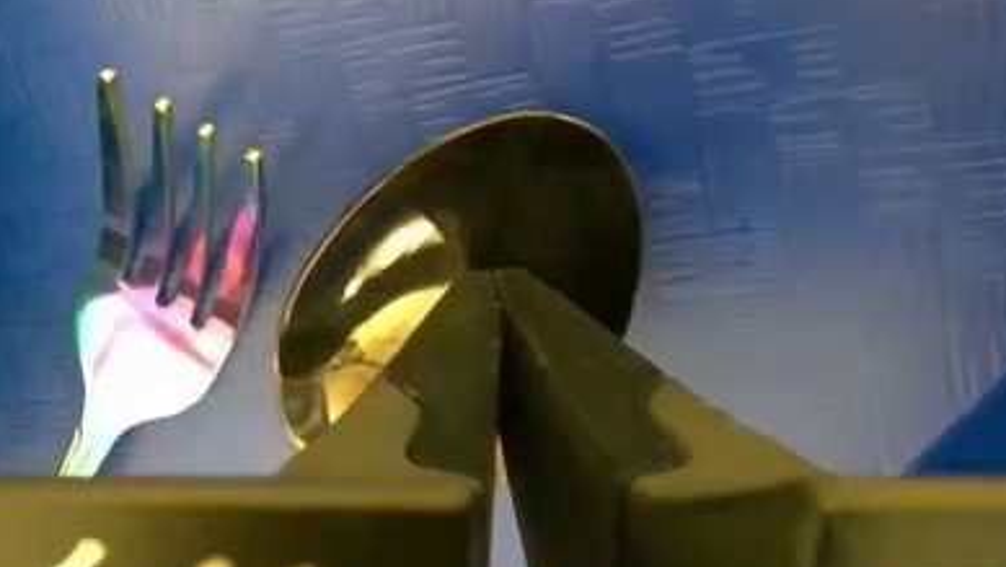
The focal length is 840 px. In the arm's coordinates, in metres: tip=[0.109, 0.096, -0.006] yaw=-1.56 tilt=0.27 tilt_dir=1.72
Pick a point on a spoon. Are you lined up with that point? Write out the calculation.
Spoon: pixel (466, 249)
Spot straight below the gripper: (490, 300)
Offset right in the image: about -0.003 m
Offset up in the image: about 0.009 m
Image right, in the arm's axes = (cos(yaw), sin(yaw)) = (cos(-1.56), sin(-1.56)) = (0.011, -1.000)
Image up, in the arm's axes = (-sin(yaw), cos(yaw)) = (1.000, 0.011)
Move = offset right * image right + offset up * image up = -0.003 * (0.011, -1.000) + 0.009 * (1.000, 0.011) = (0.009, 0.003) m
Target = tip + move = (0.109, 0.096) + (0.009, 0.003) = (0.118, 0.099) m
Distance to move = sqrt(0.009^2 + 0.003^2) = 0.009 m
Lined up (within 0.02 m)? 0.009 < 0.02, so yes
